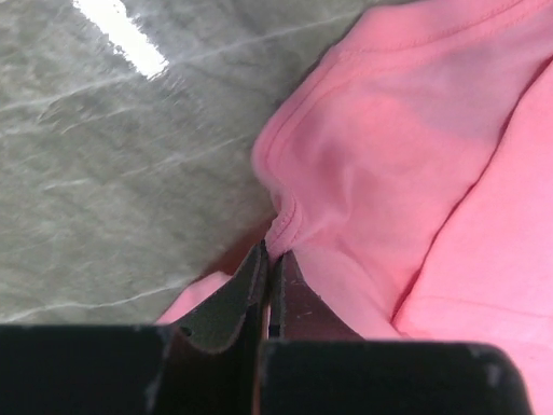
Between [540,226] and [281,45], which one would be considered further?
[540,226]

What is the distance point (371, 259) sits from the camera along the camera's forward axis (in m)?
0.20

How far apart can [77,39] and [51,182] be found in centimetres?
6.2

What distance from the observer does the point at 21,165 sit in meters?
0.17

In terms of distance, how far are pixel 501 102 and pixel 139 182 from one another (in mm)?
157

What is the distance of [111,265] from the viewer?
206mm

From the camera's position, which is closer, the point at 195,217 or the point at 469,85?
the point at 469,85

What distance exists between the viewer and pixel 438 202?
7.62 inches

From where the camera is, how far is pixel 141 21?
14.9 centimetres

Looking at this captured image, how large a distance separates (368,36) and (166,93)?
79mm

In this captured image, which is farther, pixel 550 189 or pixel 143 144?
pixel 550 189

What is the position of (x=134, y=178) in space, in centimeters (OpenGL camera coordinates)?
(-6.1, 1.2, -18.2)

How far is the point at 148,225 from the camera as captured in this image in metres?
0.20

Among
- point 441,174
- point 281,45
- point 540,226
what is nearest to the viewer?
point 281,45

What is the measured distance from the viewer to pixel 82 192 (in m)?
0.18

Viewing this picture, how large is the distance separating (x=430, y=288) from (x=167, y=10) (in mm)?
178

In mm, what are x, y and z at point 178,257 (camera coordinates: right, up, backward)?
(-47, -24, -207)

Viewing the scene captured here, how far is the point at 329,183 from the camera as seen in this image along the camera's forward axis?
7.19 inches

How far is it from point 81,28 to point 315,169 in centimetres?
10.2

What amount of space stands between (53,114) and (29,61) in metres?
0.02

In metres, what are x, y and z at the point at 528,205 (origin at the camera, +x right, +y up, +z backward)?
(0.122, 0.001, -0.199)

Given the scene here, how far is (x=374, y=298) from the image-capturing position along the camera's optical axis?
21.5cm

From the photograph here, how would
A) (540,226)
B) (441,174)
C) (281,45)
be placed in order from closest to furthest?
1. (281,45)
2. (441,174)
3. (540,226)
